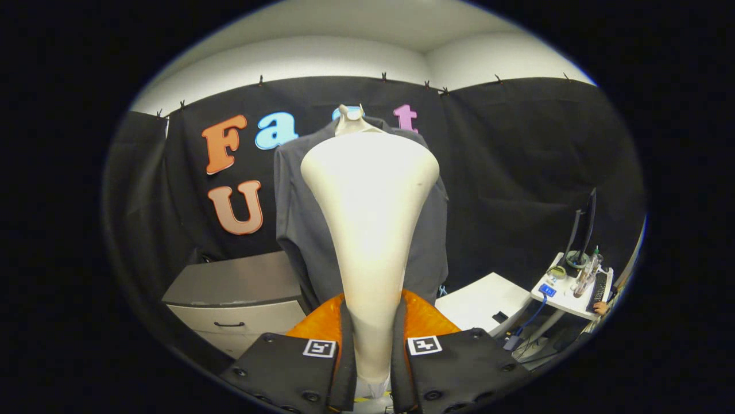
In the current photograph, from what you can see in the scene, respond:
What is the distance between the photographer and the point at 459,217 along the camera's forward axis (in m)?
1.403

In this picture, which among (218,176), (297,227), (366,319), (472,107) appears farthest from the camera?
(472,107)

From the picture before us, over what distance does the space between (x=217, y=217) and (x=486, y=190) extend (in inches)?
70.66

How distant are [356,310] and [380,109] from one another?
48.44 inches

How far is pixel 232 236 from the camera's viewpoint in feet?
2.842

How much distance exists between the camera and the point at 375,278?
0.346 feet

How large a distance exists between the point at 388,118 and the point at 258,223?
3.592 feet

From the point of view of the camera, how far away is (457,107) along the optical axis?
1136mm

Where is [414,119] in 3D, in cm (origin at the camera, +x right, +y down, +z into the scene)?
(29.3, -72.7, 113.8)

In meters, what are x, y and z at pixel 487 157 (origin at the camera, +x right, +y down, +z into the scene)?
(0.818, -0.430, 1.086)

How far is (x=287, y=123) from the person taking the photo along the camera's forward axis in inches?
32.97

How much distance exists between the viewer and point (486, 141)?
1054 millimetres

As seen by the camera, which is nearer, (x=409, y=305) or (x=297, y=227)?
(x=409, y=305)

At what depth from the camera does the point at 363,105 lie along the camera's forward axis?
0.974 m

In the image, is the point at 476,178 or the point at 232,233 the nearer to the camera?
the point at 232,233

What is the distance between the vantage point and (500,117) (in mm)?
876

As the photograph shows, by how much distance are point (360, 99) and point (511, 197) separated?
1.233 meters
